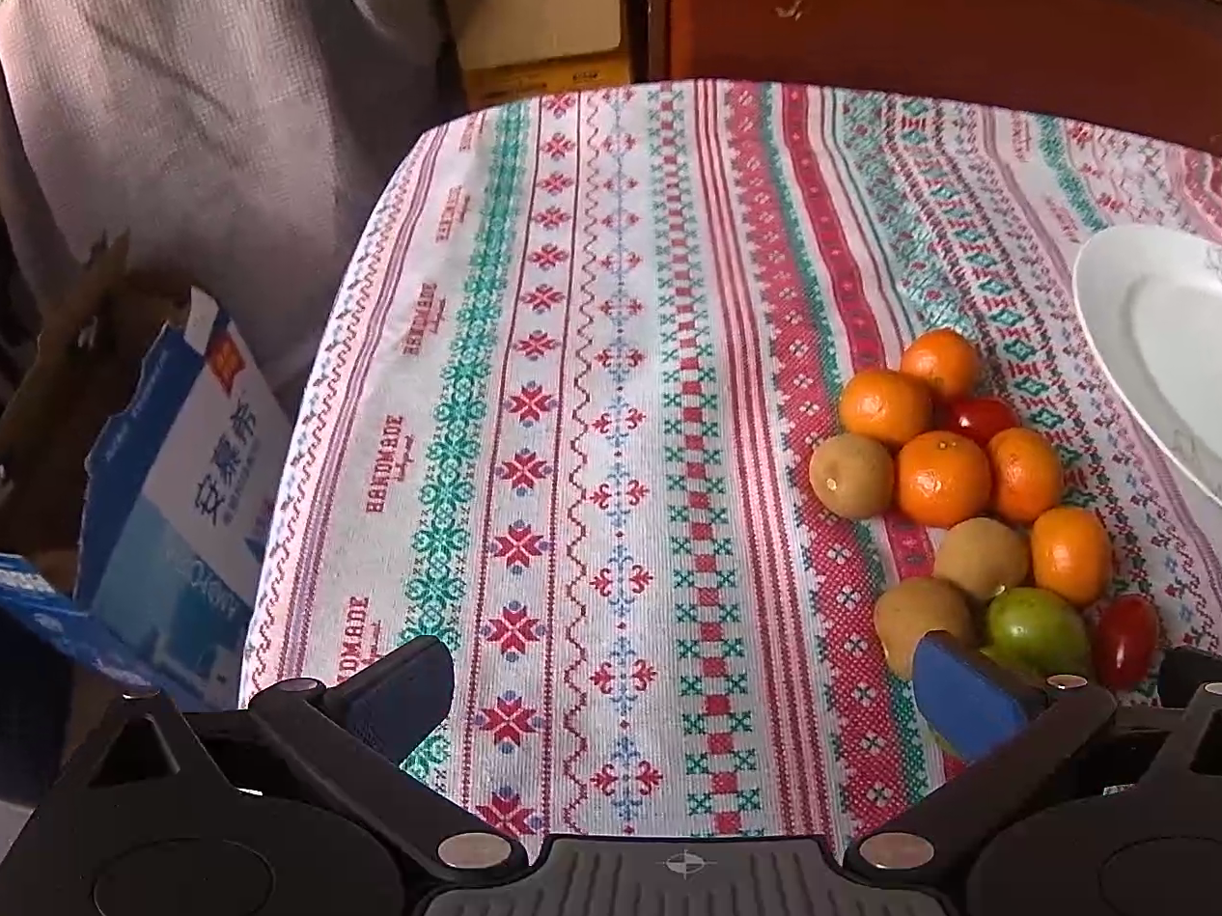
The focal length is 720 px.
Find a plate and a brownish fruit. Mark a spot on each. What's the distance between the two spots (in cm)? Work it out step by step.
Plate: at (1214, 356), depth ≈ 27.5 cm
Brownish fruit: at (849, 469), depth ≈ 21.4 cm
Difference in the image plane ≈ 21.0 cm
Depth difference = 27.5 - 21.4 = 6.1 cm
Straight-line distance = √(difference in the image plane² + depth difference²) = √(21.0² + 6.1²) = 21.9 cm
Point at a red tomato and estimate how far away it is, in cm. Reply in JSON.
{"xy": [1123, 648], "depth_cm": 18.6}
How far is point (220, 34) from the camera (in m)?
0.315
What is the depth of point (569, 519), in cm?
22.4
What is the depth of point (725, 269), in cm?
29.7
